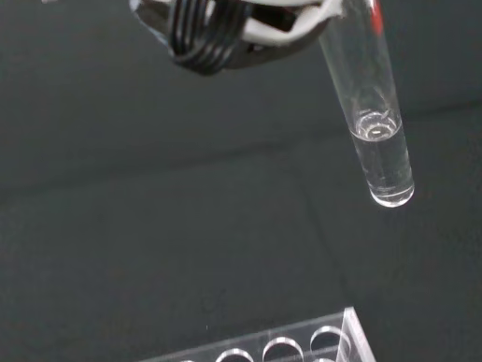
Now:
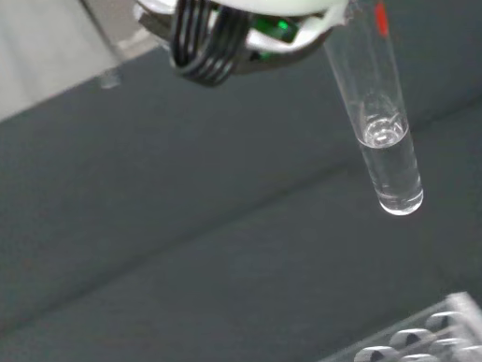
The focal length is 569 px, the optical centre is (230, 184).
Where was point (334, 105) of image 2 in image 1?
[283, 81]
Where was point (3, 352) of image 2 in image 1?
out of view
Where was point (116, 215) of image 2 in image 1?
[5, 140]
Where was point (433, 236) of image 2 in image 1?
[349, 243]
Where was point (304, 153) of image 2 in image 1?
[236, 124]
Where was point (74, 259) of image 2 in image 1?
out of view
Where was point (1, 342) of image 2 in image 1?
out of view
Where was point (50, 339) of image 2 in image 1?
out of view
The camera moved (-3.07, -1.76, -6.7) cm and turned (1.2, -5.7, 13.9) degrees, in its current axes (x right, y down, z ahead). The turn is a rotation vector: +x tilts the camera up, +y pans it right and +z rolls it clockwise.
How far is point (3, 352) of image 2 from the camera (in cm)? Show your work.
In image 1: out of view, so can't triangulate
Depth: about 51.6 cm
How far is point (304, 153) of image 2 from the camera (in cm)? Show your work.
In image 1: (236, 124)
Lens distortion: small
Corrected for the turn = (236, 124) rotated by (-1.2, 5.7, -13.9) degrees = (279, 129)
Shift in x = 279 - 304 = -25 px
Pixels from centre = 279 - 230 = 49 px
Depth = (focal length * move right - pixels from centre * move ahead) / shift = (569 * (-3.07) - 49 * (-6.7)) / (-25) = (-1746.83 - (-328.3)) / (-25) = -1418.53 / (-25) = 56.7 cm
